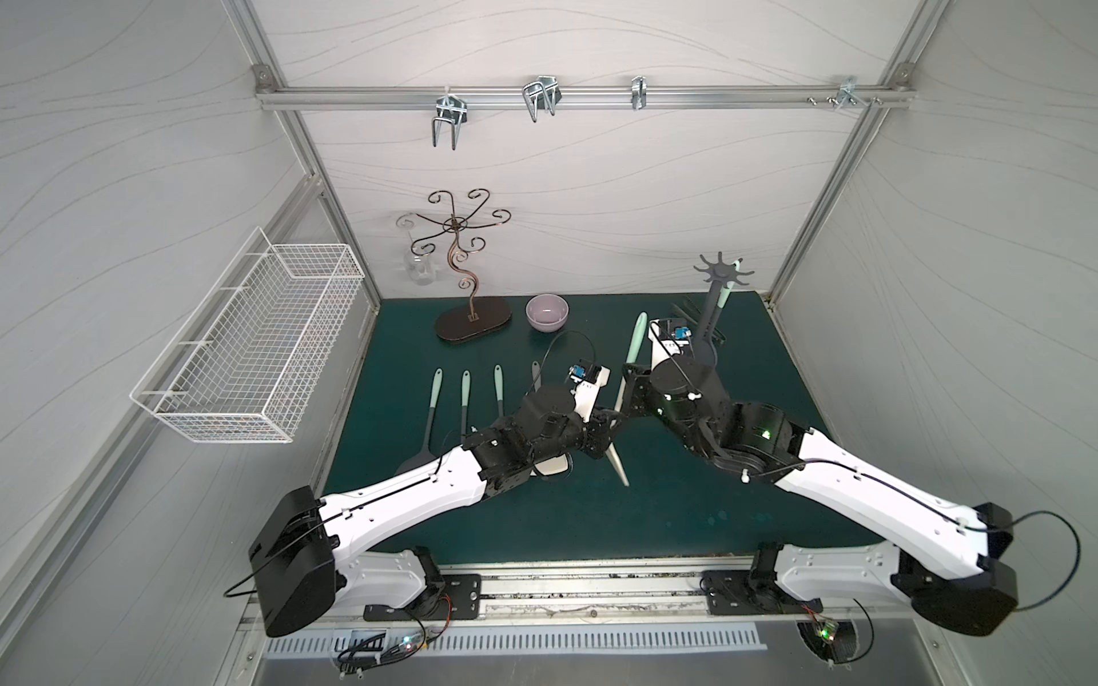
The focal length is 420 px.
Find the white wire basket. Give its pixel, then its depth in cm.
(246, 360), 69.5 cm
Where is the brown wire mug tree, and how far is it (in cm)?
(480, 319), 115.9 cm
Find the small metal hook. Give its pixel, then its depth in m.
(639, 97), 0.795 m
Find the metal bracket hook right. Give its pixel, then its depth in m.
(846, 94), 0.786 m
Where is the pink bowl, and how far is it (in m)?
(547, 313), 1.143 m
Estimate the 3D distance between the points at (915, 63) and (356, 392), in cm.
135.7
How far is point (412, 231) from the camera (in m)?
0.94
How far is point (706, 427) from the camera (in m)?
0.47
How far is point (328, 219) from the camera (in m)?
1.02
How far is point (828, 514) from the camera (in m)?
0.46
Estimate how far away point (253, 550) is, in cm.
44.8
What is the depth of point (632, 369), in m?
0.64
